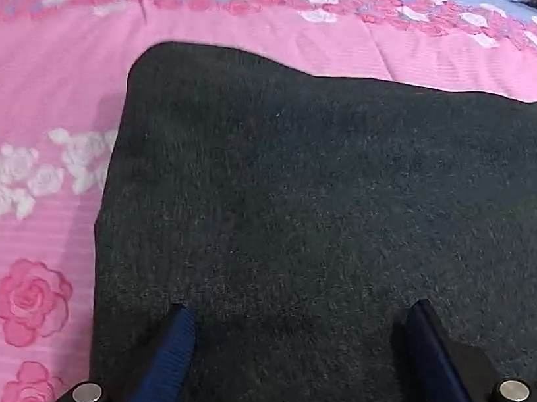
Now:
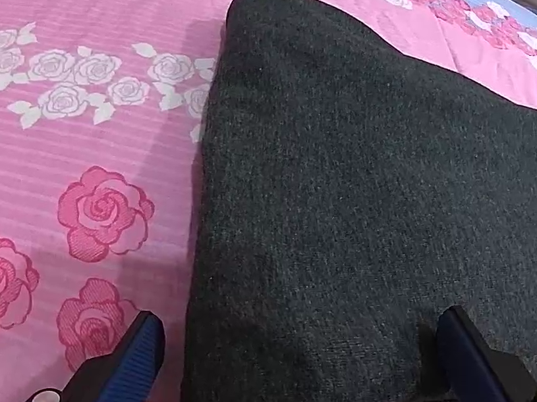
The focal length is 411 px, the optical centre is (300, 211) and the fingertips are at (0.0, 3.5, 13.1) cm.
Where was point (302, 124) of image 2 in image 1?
[190, 182]
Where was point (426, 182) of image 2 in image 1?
[323, 210]
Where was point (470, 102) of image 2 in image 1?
[377, 106]
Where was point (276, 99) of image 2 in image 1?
[161, 164]
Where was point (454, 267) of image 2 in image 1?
[357, 296]
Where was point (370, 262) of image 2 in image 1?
[259, 312]
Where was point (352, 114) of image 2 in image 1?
[244, 157]
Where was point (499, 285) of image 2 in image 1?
[434, 292]
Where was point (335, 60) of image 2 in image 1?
[221, 106]
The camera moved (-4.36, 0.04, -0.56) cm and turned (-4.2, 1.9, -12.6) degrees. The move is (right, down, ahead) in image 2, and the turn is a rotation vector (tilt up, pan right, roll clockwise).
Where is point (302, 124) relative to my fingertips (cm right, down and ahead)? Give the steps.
Same point in image 1: (190, 182)
Lens distortion: small
Corrected for the turn = (190, 182) rotated by (4.2, -1.9, 12.6) degrees = (187, 126)
Shift in x = 187 − 302 = -115 px
Pixels from centre = 187 − 300 = -113 px
Depth = (focal length × move right − pixels from centre × move ahead) / shift = (411 × (-4.36) − (-113) × (-0.56)) / (-115) = (-1791.96 − 63.28) / (-115) = -1855.24 / (-115) = 16.1 cm
Right of the camera = (x − centre x) × depth / focal length = (302 − 300) × 16.1 / 411 = 0.1 cm
Down from the camera = (y − centre y) × depth / focal length = (124 − 211) × 16.1 / 411 = -3.4 cm
Offset = (right, down, depth) − fingertips = (0.1, -3.4, 16.1) − (0.0, 3.5, 13.1) = (0.1, -6.9, 3.0) cm
Would closing now pinch that exact spot? no
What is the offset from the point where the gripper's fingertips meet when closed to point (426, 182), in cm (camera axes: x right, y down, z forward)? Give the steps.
Same point in image 1: (323, 210)
Lens distortion: small
Corrected for the turn = (323, 210) rotated by (4.2, -1.9, 12.6) degrees = (312, 184)
Shift in x = 312 − 426 = -114 px
Pixels from centre = 312 − 300 = 12 px
Depth = (focal length × move right − pixels from centre × move ahead) / shift = (411 × (-4.36) − 12 × (-0.56)) / (-114) = (-1791.96 − (-6.72)) / (-114) = -1785.24 / (-114) = 15.7 cm
Right of the camera ≈ 5.0 cm
Down from the camera ≈ -1.1 cm
Offset = (right, down, depth) − fingertips = (5.0, -1.1, 15.7) − (0.0, 3.5, 13.1) = (5.0, -4.6, 2.6) cm
Would closing now pinch that exact spot? no
